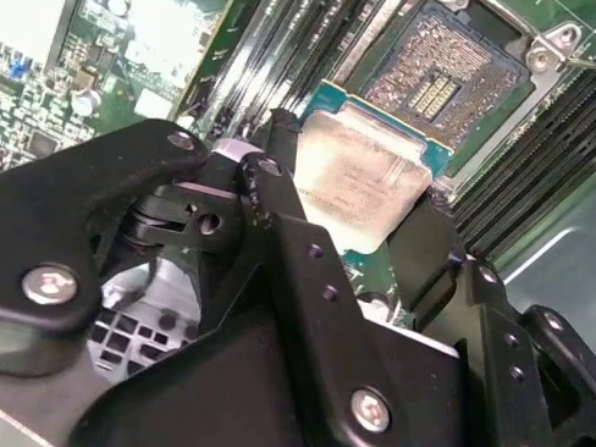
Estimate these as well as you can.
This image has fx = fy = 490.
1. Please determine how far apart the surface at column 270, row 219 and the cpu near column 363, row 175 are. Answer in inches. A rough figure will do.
2in.
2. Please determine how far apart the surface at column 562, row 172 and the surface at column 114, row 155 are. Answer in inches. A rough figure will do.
8in.
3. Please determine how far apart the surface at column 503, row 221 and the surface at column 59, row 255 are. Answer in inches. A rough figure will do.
8in.
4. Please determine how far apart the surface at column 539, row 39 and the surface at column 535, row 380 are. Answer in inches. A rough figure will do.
6in.
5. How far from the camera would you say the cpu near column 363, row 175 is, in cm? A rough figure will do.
14cm.
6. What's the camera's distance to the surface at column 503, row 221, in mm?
227mm.
